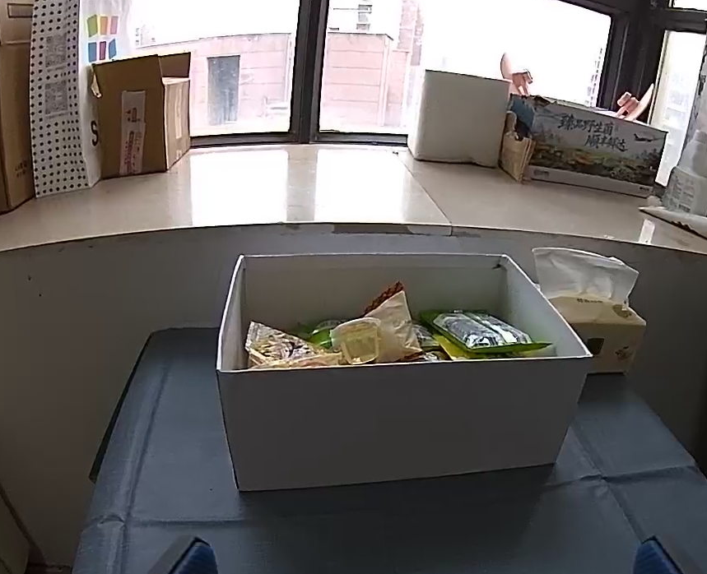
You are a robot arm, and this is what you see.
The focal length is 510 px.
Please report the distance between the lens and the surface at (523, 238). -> roughly 612 mm
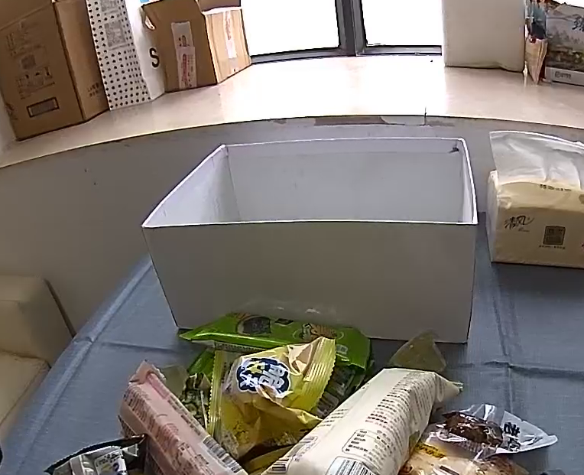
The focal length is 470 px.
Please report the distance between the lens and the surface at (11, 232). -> roughly 875 mm
